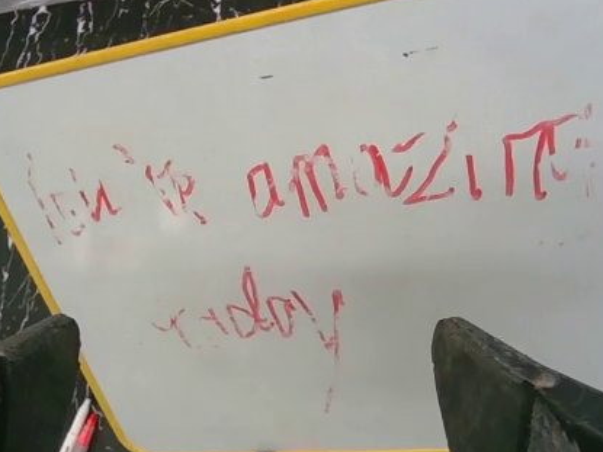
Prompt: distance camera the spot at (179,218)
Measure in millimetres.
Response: 337

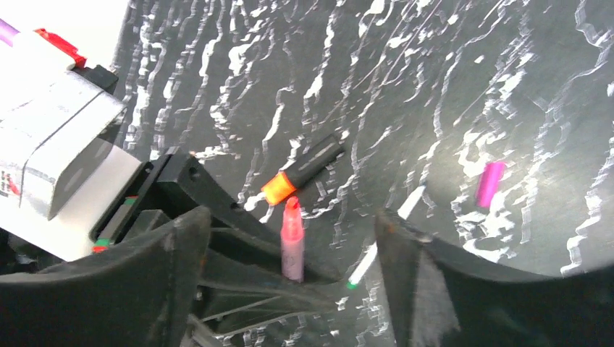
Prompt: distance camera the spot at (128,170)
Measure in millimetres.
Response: 156

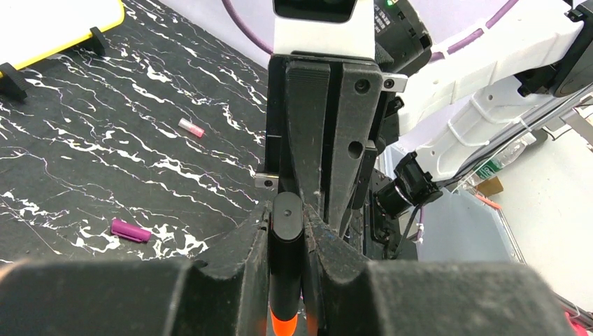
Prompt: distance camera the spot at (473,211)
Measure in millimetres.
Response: 868

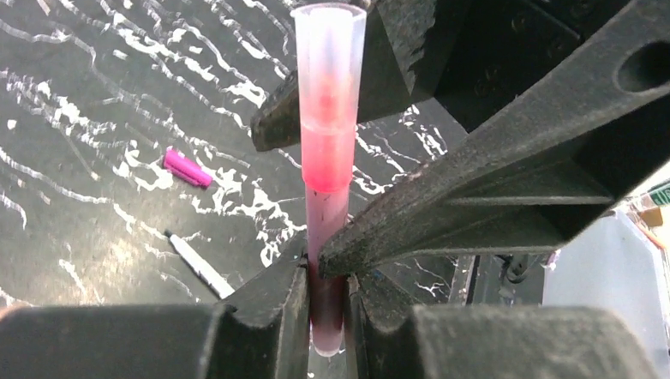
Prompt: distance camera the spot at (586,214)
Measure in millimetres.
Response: 107

